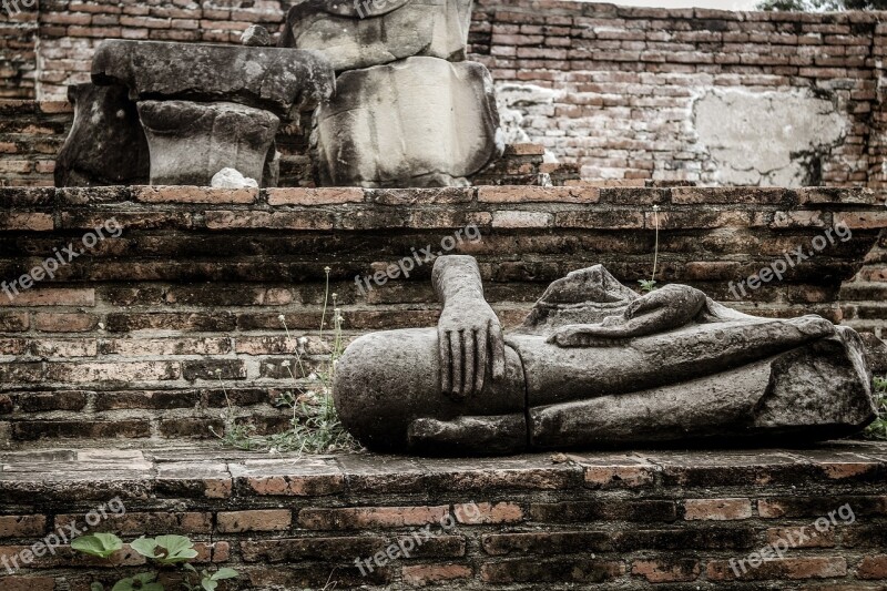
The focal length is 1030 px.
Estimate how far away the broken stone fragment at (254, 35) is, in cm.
468.8
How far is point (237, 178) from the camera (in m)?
4.004
